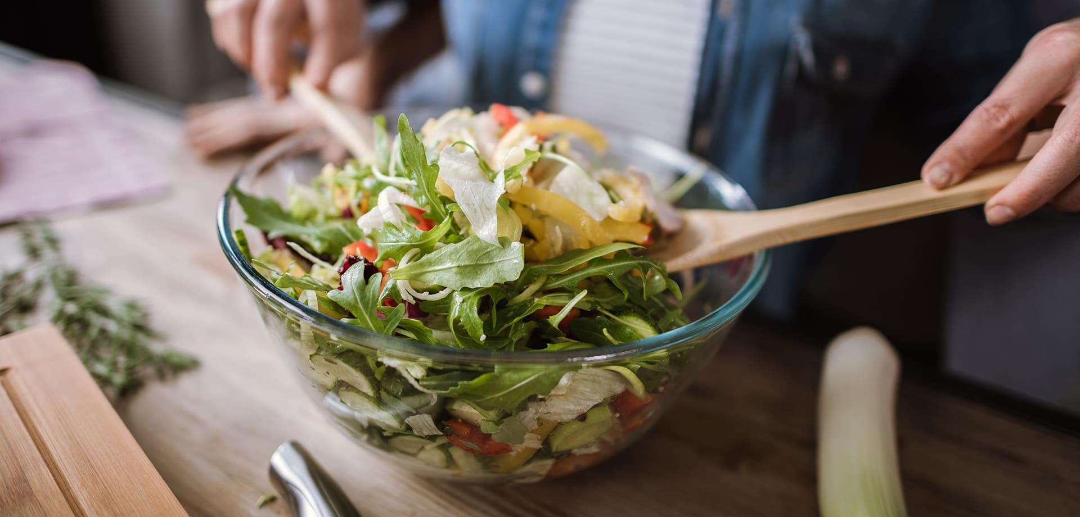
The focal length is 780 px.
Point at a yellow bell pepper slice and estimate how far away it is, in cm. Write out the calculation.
Position in the image: (547, 131)
Endpoints: (499, 139), (603, 133)
Size in pixels = √((603 - 499)² + (139 - 133)²) = 104 px
Actual size ≈ 5.5 cm
Distance from the camera = focal length × actual size / size in pixels = 780 × 5.5 / 104 = 41.2 cm
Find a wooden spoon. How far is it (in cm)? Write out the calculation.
Position in the image: (820, 218)
Endpoints: (648, 254), (1021, 169)
Size in pixels = √((1021 - 648)² + (254 - 169)²) = 383 px
Actual size ≈ 19.6 cm
Distance from the camera = focal length × actual size / size in pixels = 780 × 19.6 / 383 = 39.9 cm
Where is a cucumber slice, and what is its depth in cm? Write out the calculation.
Position in the image: (339, 371)
Endpoints: (309, 365), (370, 380)
Size in pixels = √((370 - 309)² + (380 - 365)²) = 63 px
Actual size ≈ 2.7 cm
Distance from the camera = focal length × actual size / size in pixels = 780 × 2.7 / 63 = 33.4 cm
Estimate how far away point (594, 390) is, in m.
0.322
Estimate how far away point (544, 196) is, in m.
0.364
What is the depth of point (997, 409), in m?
0.464
